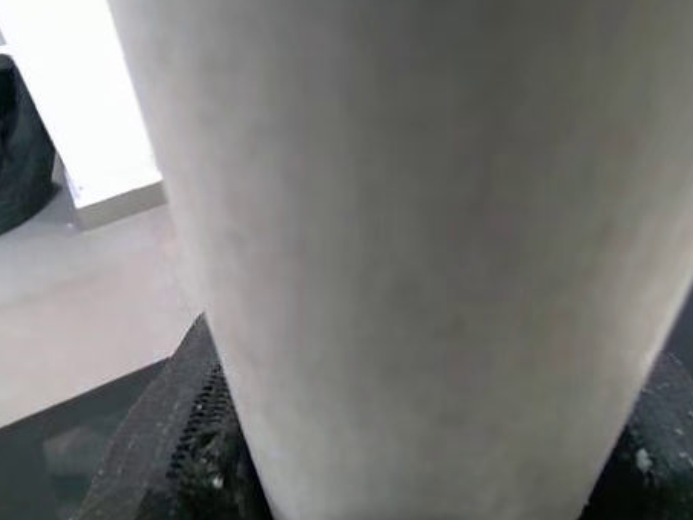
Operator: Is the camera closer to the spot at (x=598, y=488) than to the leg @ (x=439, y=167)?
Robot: No.
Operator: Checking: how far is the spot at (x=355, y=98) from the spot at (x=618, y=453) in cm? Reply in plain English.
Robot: Around 4.6 cm, point to point.
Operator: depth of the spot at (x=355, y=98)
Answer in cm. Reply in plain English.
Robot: Close to 3.7 cm.
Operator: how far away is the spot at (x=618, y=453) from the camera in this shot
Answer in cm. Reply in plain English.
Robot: That's 6.2 cm.
